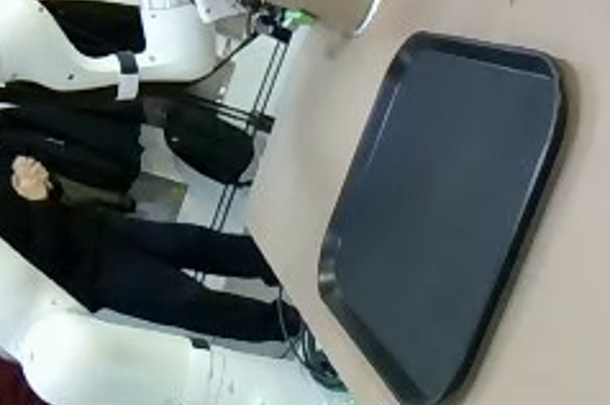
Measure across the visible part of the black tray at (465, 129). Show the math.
Real span ≈ 26.3 cm
Opposite edges: (375, 368), (498, 47)
Span in pixels = √((498 - 375)² + (368 - 47)²) = 344 px
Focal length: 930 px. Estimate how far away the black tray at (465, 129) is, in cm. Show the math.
Depth = focal length × real span / span in pixels = 930 × 26.3 / 344 = 71.1 cm
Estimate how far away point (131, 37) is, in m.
3.971
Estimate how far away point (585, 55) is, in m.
0.578
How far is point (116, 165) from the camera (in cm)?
410.3
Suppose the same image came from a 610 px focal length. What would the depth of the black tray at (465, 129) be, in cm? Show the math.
Depth = focal length × real span / span in pixels = 610 × 26.3 / 344 = 46.6 cm
